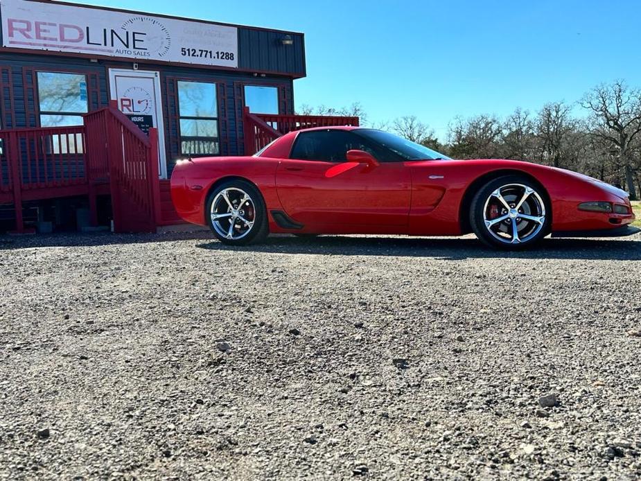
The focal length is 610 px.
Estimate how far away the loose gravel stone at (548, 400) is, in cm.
212.1
